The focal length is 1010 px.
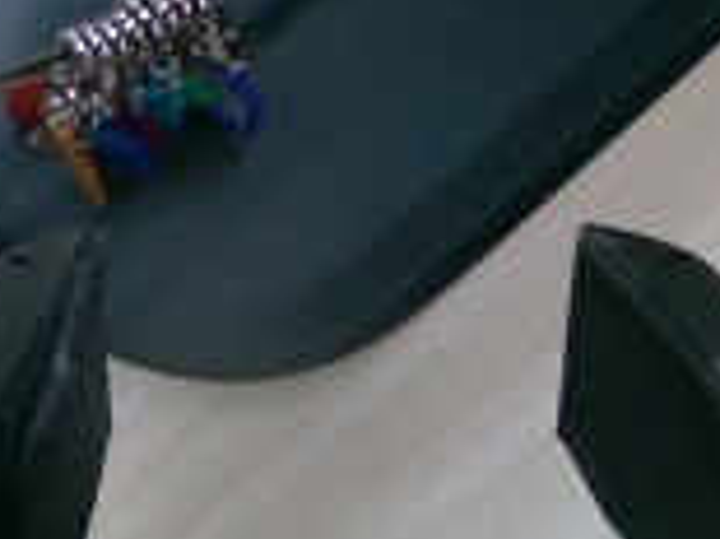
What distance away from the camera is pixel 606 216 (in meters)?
0.31

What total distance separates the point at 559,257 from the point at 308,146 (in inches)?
3.26

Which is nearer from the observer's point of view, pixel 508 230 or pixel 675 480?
pixel 675 480

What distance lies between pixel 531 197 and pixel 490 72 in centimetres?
3.9

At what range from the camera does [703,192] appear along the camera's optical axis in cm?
32.3

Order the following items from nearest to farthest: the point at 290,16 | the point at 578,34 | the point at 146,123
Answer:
the point at 146,123, the point at 290,16, the point at 578,34

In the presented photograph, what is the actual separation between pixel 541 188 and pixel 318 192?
68 mm

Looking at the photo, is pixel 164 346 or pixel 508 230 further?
pixel 508 230

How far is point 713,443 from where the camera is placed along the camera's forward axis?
79mm

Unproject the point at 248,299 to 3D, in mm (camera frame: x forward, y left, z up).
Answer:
(284, 32, -8)

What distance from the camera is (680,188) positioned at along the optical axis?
0.32 meters

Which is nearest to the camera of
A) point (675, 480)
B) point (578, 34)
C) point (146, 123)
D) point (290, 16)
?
point (675, 480)

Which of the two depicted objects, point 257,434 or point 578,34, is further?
point 578,34

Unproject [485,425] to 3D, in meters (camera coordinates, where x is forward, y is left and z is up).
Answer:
(0.301, -0.035, -0.045)

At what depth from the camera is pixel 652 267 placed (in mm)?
96

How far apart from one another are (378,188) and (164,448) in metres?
0.10

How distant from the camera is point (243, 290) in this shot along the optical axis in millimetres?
283

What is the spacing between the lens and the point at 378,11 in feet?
0.97

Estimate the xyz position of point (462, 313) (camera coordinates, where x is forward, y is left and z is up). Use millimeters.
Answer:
(301, -29, -13)

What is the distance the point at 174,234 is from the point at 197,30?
7.4cm

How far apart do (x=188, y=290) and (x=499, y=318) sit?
0.302 ft

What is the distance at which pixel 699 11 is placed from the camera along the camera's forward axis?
32.4cm

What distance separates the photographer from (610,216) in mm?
315
